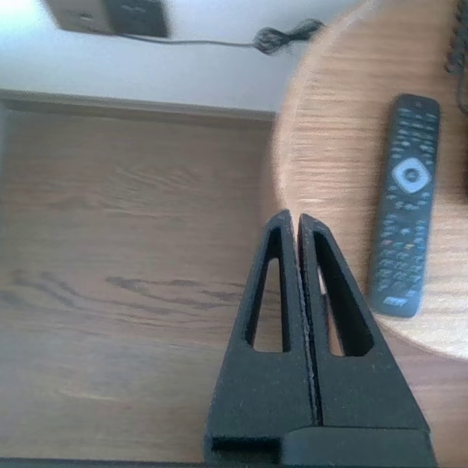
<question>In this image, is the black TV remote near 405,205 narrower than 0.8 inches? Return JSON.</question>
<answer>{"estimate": false}</answer>
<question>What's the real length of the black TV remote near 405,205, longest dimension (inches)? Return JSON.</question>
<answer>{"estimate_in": 8.5}</answer>
